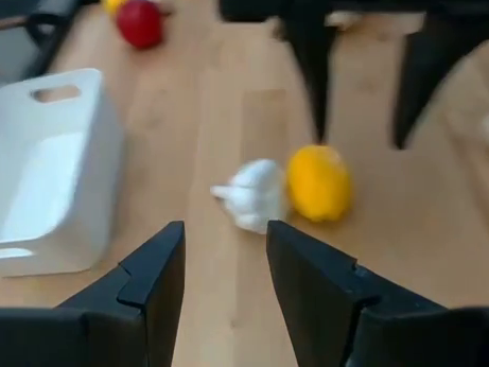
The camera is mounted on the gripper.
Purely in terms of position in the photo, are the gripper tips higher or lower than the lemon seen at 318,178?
Lower
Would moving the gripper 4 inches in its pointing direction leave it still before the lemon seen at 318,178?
Yes
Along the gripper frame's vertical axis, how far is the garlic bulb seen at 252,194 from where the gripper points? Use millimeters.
down by 43
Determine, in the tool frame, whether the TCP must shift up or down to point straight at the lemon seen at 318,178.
down
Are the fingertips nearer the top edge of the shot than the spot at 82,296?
Yes
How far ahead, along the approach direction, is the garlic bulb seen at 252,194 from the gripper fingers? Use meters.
0.147
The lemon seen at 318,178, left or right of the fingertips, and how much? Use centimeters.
right by 8.4
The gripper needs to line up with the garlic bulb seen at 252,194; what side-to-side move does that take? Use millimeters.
right by 33
